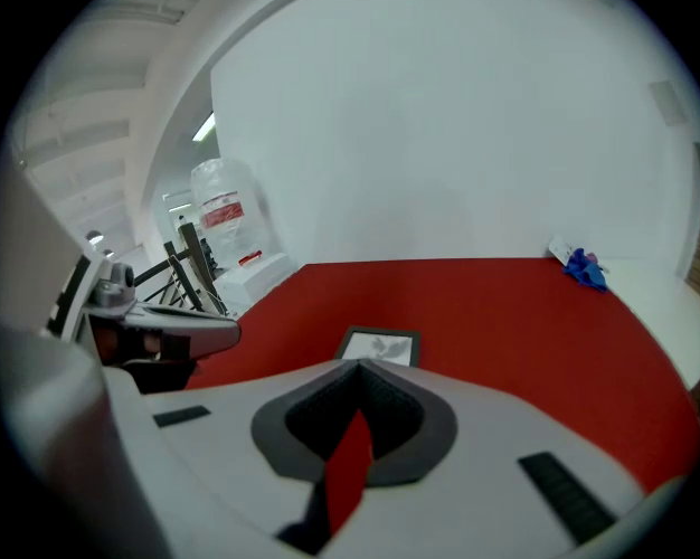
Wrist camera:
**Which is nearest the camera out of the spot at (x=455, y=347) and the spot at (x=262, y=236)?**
spot at (x=455, y=347)

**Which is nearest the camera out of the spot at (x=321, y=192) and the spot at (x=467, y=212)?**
spot at (x=467, y=212)

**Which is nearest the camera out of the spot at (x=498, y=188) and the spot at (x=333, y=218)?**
spot at (x=498, y=188)

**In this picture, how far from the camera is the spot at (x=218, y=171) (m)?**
0.491

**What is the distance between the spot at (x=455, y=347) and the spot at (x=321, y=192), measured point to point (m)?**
0.674

